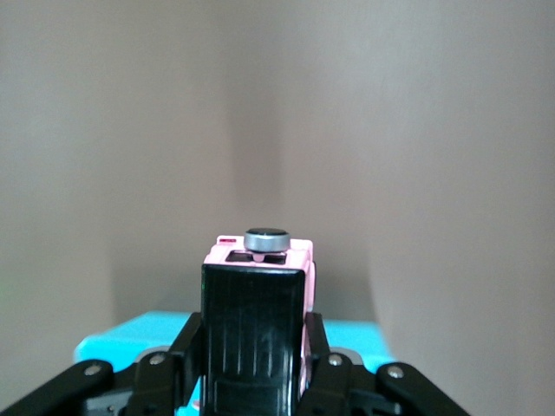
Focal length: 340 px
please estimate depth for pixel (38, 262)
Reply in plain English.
Judging by eye, pixel (38, 262) is 45.9 cm from the camera.
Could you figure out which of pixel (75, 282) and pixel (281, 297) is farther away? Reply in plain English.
Between pixel (75, 282) and pixel (281, 297), the one lying at greater depth is pixel (75, 282).
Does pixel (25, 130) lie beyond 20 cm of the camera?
yes
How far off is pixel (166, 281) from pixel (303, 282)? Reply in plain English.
The direct distance between pixel (303, 282) and pixel (166, 281) works out to 32.0 cm.
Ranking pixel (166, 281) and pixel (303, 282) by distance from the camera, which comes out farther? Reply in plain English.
Looking at pixel (166, 281) and pixel (303, 282), the one further back is pixel (166, 281).
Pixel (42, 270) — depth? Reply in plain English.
The distance from the camera to pixel (42, 270) is 45.9 cm.
